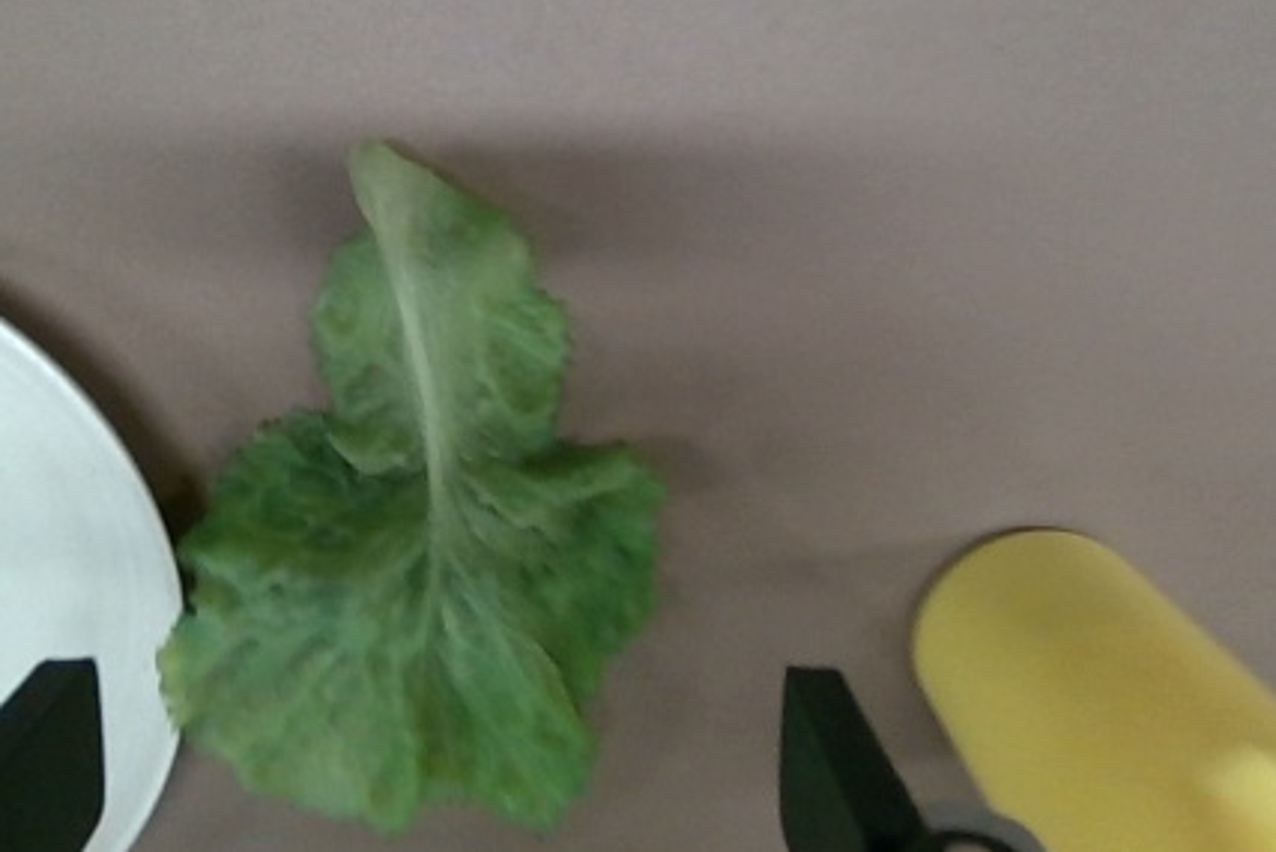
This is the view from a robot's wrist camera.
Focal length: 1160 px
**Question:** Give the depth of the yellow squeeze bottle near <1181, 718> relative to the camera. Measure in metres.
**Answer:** 0.22 m

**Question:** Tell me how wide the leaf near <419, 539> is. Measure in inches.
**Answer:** 4 in

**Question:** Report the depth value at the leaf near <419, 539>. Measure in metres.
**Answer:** 0.28 m

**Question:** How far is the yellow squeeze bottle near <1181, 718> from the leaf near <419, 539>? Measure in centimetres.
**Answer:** 17 cm

